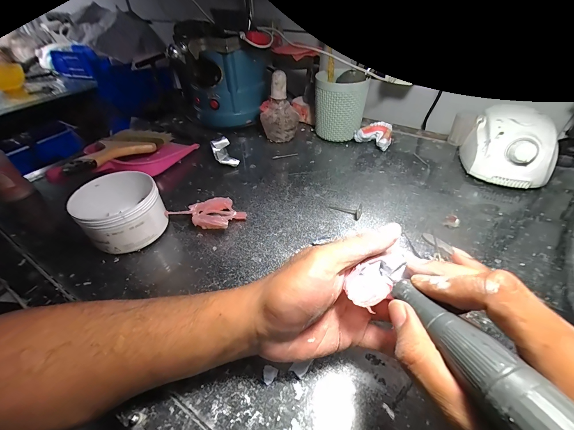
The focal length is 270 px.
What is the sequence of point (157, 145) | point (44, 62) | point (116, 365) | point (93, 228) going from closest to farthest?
point (116, 365) → point (93, 228) → point (157, 145) → point (44, 62)

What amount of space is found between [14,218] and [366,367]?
0.557m

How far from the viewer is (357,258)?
0.609 feet

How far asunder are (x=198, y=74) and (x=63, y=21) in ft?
2.497

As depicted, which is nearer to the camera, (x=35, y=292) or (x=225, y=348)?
(x=225, y=348)

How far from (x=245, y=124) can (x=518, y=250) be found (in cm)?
49.8

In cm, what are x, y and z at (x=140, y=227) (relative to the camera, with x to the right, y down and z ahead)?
(-16.9, 1.5, 30.5)

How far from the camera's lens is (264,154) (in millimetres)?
495

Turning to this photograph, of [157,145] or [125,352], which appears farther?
[157,145]

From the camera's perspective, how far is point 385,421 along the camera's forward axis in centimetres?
19.7

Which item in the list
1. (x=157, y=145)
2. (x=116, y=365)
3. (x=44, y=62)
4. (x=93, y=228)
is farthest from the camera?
(x=44, y=62)

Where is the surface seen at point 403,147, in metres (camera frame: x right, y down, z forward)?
(0.219, -0.126, 0.498)

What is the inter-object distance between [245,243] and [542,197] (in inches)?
16.97

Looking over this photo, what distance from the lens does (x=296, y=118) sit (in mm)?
495

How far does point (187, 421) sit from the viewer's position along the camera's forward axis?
0.660 feet

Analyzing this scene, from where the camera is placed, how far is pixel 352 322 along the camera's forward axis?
0.206 metres

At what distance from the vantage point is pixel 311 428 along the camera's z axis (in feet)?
0.637

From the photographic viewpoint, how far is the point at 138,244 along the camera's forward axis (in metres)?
0.317

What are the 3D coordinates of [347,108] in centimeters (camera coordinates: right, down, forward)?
(10.7, -18.8, 46.6)

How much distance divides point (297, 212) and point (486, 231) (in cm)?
24.1

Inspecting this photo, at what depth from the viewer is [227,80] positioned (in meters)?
0.502

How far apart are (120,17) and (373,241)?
98.2cm

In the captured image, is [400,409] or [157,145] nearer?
[400,409]
